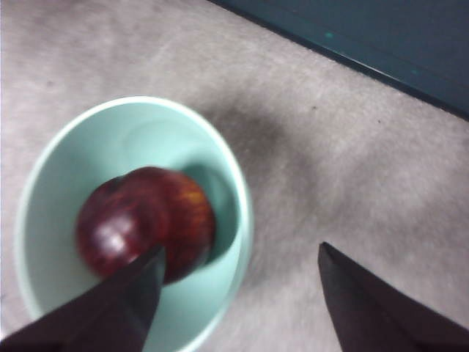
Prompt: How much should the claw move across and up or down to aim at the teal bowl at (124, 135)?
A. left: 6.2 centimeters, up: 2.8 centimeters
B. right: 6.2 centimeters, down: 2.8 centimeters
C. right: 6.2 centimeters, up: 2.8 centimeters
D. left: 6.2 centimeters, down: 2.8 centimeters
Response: A

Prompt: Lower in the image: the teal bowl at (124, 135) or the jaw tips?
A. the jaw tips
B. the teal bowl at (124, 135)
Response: A

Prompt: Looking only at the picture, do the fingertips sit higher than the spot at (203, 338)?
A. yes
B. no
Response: A

